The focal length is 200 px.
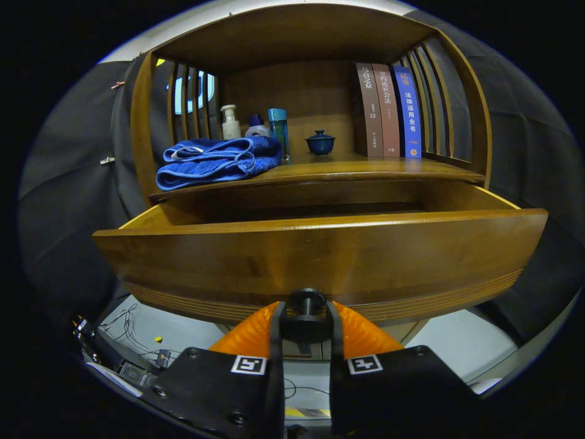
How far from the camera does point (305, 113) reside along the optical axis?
1.598ft

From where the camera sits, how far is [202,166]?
0.255 meters

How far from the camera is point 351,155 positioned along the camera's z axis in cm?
41.6

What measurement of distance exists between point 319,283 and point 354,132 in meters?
0.491

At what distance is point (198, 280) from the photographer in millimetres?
149

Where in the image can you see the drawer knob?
[306, 303]

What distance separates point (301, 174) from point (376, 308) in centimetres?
18.5

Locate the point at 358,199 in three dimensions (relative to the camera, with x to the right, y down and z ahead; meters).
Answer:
(0.119, -0.044, 0.350)

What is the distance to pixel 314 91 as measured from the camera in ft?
1.478

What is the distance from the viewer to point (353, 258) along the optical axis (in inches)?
4.89

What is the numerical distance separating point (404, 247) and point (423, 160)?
12.61 inches

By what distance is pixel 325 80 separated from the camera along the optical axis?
426mm

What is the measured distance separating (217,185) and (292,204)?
0.161m

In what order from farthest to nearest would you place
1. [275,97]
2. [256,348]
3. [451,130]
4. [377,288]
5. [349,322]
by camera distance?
[275,97]
[451,130]
[377,288]
[349,322]
[256,348]

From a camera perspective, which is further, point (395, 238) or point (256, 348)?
point (395, 238)

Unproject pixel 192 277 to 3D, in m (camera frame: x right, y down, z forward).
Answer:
(-0.086, 0.055, 0.148)

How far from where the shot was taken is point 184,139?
357 mm

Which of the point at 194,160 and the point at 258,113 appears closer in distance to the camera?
the point at 194,160
